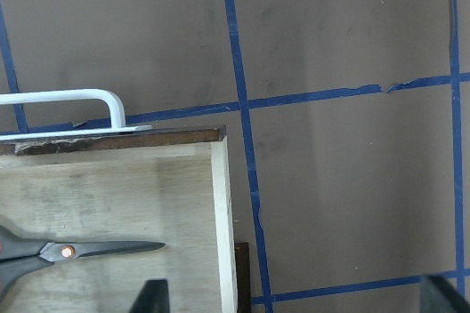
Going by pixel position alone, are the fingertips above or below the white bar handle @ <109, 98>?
Below.
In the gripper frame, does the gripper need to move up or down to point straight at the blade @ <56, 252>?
Down.
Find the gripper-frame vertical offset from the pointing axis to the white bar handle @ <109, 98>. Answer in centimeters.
Up: 7.2 cm.
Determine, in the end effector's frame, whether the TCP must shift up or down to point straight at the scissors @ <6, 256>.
Down.
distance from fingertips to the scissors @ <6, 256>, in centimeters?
29.1 cm.
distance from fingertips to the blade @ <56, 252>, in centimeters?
26.5 cm.
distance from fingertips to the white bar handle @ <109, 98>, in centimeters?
21.2 cm.
